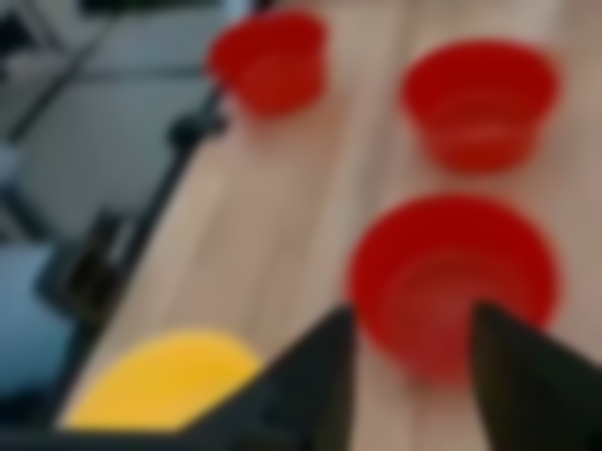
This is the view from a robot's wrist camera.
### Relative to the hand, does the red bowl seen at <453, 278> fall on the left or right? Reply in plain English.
Right, as far as I can tell.

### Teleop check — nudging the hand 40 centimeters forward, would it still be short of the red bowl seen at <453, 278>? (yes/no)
no

